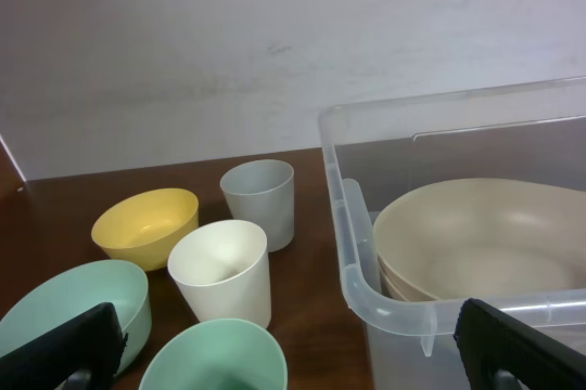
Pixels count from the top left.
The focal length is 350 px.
Is my end effector aligned on the green cup seen at (223, 356) inside 50 mm?
=> No.
How far must you still advance to be level with the cream-white cup seen at (218, 258)? Tell me briefly.
=> About 183 mm.
Quick one: lateral offset from the jaws to the yellow bowl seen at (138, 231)? Tell me briefly.
=> Estimate: 196 mm left.
